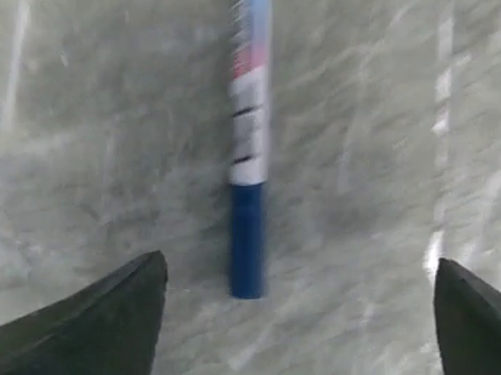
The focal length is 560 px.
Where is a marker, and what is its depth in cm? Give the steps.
Location: (248, 99)
Endpoints: (233, 76), (268, 76)
Apparent span = 268 − 233 = 35 px
Physical span ≈ 1.1 cm
Distance = focal length × physical span ÷ apparent span = 560 × 1.1 ÷ 35 = 17.6 cm
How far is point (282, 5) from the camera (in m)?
0.171
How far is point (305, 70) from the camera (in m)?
0.181
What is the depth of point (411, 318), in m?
0.233
